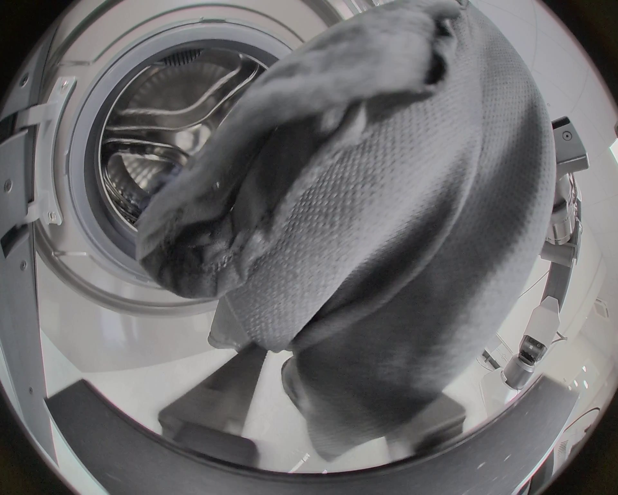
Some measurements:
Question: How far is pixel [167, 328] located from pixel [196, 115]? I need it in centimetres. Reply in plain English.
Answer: The direct distance between pixel [167, 328] and pixel [196, 115] works out to 43.6 centimetres.

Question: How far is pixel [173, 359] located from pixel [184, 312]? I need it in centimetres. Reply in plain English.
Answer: The direct distance between pixel [173, 359] and pixel [184, 312] works out to 22.4 centimetres.

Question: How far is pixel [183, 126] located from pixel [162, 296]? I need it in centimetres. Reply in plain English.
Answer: The direct distance between pixel [183, 126] and pixel [162, 296] works out to 35.1 centimetres.

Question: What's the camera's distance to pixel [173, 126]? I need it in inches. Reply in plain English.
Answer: The estimated depth of pixel [173, 126] from the camera is 9.8 inches.

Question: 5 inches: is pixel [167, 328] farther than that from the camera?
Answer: yes

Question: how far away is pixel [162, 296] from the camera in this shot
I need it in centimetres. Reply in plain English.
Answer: The distance from the camera to pixel [162, 296] is 18.9 centimetres.

